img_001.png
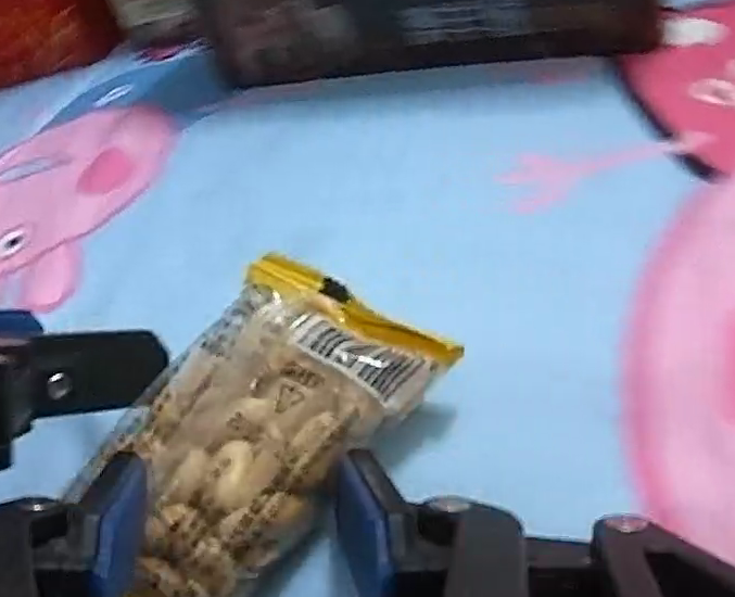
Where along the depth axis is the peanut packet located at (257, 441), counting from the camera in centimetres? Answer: 14.0 cm.
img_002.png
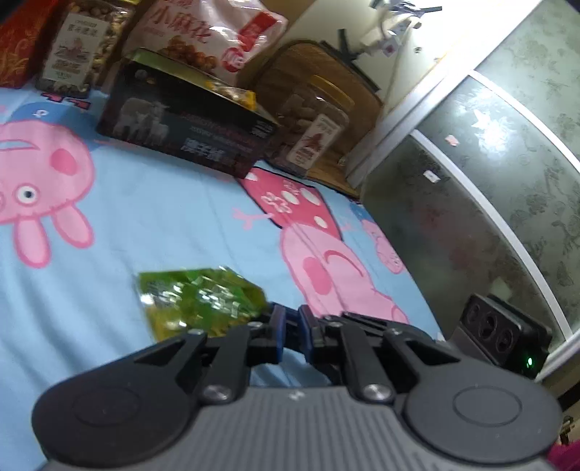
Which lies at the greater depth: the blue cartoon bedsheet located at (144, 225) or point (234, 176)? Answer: Point (234, 176).
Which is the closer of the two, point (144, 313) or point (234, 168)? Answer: Point (144, 313).
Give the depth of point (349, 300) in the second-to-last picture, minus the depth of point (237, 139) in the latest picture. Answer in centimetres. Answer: -12.8 cm.
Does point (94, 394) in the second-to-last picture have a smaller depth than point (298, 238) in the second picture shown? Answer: Yep.
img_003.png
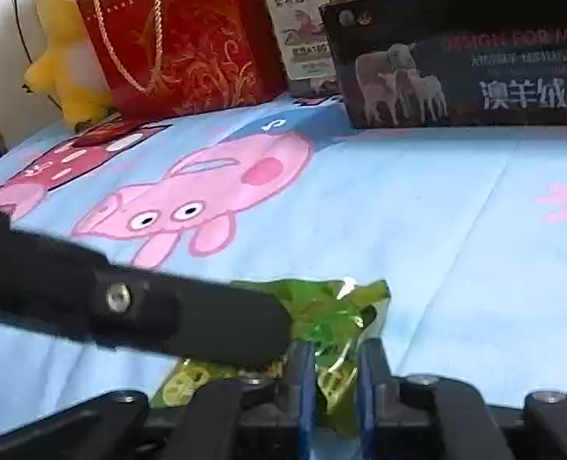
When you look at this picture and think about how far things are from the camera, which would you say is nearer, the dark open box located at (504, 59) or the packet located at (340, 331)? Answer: The packet.
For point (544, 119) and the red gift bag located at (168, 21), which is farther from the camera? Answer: The red gift bag located at (168, 21).
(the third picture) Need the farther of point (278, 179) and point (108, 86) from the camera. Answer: Point (108, 86).
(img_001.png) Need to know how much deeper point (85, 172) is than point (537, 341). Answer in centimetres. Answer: 14.7 cm.
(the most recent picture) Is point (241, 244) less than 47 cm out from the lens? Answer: Yep.
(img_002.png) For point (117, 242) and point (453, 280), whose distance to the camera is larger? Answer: Point (453, 280).
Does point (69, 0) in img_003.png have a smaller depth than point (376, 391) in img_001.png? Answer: Nope.
